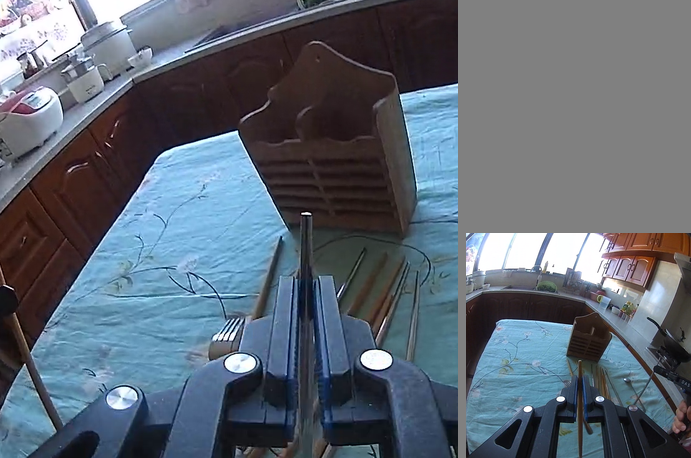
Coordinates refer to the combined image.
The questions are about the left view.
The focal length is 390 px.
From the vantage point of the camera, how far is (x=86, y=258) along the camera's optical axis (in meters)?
1.325

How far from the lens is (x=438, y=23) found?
0.991 meters

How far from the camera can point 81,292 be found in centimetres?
51.3

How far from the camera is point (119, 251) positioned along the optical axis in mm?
550

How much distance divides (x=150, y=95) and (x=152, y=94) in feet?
0.052

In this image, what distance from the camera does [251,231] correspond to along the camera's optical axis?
44.7cm

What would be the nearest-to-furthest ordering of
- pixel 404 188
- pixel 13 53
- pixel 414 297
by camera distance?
pixel 414 297 → pixel 404 188 → pixel 13 53

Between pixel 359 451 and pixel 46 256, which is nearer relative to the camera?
pixel 359 451

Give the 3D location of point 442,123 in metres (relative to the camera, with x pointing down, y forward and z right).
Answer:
(-0.136, 0.432, 0.276)

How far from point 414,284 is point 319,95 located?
0.640 ft

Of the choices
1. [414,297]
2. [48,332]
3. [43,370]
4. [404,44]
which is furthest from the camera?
[404,44]

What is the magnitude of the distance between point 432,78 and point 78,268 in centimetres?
142.5

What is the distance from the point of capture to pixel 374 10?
105.6 cm

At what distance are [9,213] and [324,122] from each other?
1.067m

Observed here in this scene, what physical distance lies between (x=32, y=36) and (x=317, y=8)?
159.4 centimetres

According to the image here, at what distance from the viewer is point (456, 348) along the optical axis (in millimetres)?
233

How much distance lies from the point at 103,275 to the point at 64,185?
2.824 feet

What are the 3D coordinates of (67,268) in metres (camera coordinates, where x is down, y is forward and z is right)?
(0.146, 1.253, -0.565)

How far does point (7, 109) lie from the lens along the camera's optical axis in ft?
3.924

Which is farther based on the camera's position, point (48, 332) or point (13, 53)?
point (13, 53)

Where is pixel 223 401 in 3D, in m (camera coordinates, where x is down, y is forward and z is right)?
(0.034, 0.071, -0.002)

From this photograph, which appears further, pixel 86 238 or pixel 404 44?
pixel 86 238

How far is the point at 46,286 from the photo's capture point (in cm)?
116.5
